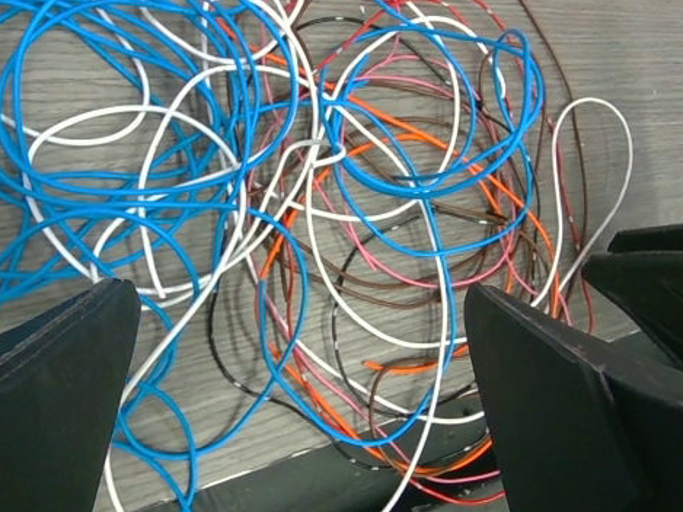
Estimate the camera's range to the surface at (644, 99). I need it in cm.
About 33.4 centimetres.

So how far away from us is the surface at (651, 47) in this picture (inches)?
About 13.3 inches.

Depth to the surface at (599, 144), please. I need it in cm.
About 31.2 centimetres.

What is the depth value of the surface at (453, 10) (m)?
About 0.254 metres.

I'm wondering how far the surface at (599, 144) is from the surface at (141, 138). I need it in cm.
About 24.1 centimetres.

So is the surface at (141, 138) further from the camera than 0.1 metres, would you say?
Yes.

